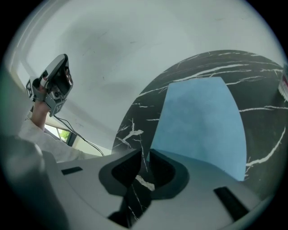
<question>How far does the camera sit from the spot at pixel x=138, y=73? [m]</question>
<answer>About 0.342 m</answer>
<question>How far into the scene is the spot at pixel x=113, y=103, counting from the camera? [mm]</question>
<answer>About 380 mm</answer>
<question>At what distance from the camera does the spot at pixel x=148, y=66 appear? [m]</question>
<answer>About 0.338 m</answer>
